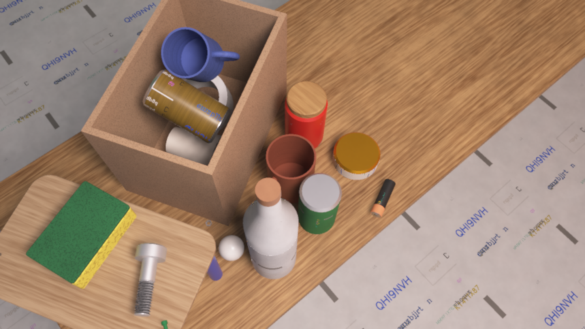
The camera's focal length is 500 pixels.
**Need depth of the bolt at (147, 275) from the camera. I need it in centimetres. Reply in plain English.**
Its depth is about 61.3 centimeters.

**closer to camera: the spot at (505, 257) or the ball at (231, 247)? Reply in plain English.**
It looks like the ball at (231, 247) is nearer.

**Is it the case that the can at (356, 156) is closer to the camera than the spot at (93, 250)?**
no

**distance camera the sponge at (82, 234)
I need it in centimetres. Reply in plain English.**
Roughly 62.4 centimeters.

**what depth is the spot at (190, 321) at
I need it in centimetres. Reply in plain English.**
It's about 80.4 centimeters away.

